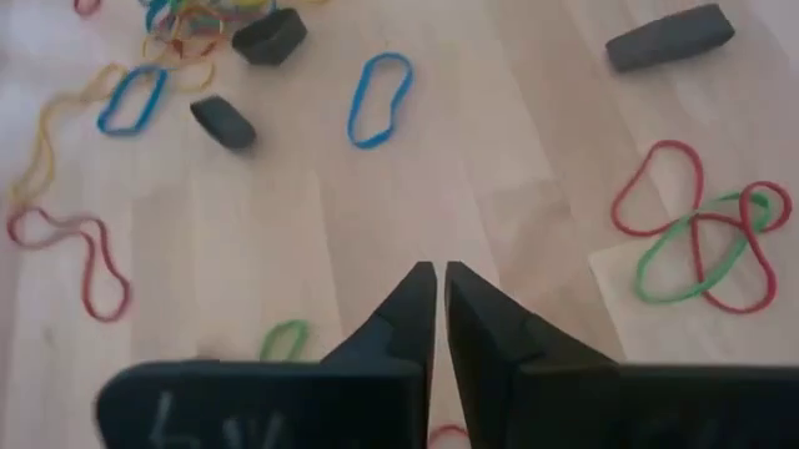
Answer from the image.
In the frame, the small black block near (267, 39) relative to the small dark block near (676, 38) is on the left.
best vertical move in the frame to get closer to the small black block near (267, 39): up
